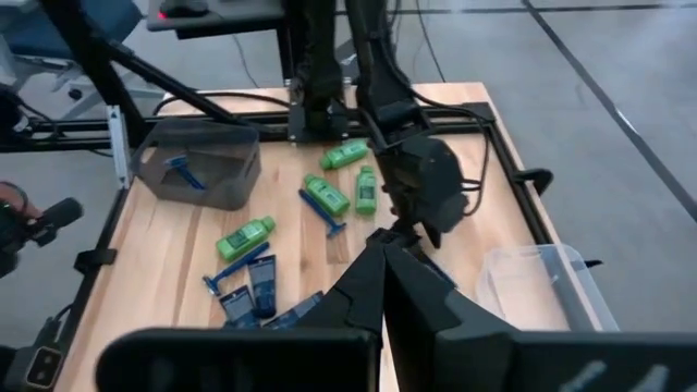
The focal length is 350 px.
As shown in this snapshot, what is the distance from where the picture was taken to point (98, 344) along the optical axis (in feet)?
1.625

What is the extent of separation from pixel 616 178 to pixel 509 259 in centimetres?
180.1

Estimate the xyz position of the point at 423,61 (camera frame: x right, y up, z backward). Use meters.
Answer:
(0.537, 0.982, -2.561)

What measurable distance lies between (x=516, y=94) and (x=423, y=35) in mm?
908

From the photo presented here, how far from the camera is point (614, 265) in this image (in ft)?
5.188

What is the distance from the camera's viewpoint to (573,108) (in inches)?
89.45

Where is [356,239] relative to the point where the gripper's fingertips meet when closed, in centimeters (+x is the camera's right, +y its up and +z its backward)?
(0.3, -5.3, -50.0)

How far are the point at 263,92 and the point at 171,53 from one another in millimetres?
1930

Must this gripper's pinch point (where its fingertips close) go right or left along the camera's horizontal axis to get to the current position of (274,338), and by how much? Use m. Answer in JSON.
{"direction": "left", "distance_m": 0.018}

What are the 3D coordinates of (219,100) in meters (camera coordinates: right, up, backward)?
(-0.301, 0.223, -0.820)

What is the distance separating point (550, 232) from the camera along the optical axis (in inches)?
23.92

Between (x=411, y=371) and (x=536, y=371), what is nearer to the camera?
(x=536, y=371)

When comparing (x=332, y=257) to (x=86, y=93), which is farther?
(x=86, y=93)

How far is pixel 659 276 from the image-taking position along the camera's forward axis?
1.553 m

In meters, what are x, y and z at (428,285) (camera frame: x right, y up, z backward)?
(0.017, -0.019, -0.075)

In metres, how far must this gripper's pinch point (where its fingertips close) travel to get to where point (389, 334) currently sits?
0.024

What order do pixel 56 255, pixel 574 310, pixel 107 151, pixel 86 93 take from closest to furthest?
pixel 574 310 → pixel 107 151 → pixel 56 255 → pixel 86 93

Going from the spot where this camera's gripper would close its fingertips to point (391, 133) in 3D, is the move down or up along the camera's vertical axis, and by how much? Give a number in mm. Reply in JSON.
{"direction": "up", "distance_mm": 101}

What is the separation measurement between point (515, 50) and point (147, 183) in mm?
2839

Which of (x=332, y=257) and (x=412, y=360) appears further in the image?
(x=332, y=257)

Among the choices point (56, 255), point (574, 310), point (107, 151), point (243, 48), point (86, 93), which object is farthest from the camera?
point (243, 48)

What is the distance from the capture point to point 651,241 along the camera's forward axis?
166.6 centimetres

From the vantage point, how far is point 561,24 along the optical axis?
9.702 ft

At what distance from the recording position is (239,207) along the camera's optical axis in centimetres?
63.4

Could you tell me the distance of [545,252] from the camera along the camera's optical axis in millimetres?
538

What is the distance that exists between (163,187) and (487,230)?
0.573m

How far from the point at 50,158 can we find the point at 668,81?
3.939m
